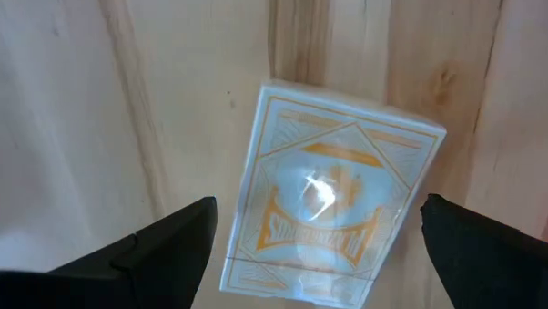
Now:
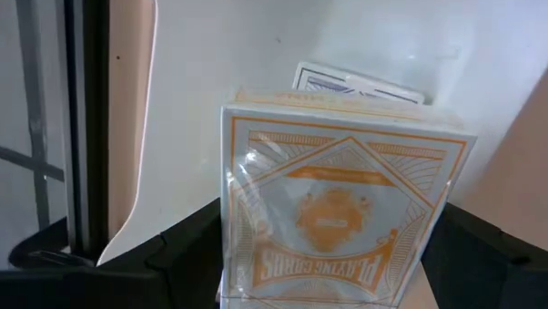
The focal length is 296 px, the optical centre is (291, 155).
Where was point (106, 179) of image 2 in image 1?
out of view
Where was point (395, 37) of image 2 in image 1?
out of view
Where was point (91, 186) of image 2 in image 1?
out of view
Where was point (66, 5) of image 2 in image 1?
out of view
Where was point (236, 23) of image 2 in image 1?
out of view
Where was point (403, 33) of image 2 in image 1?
out of view
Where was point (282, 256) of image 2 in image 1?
moved
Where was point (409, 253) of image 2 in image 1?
moved
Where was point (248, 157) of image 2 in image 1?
moved
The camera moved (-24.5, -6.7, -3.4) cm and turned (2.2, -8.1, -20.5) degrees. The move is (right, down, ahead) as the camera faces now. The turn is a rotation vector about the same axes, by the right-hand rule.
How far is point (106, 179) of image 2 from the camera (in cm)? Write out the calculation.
Match in image 1: out of view, so can't triangulate
Estimated depth ≈ 23.2 cm
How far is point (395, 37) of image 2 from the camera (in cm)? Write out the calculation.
Match in image 1: out of view, so can't triangulate
Estimated depth ≈ 15.7 cm
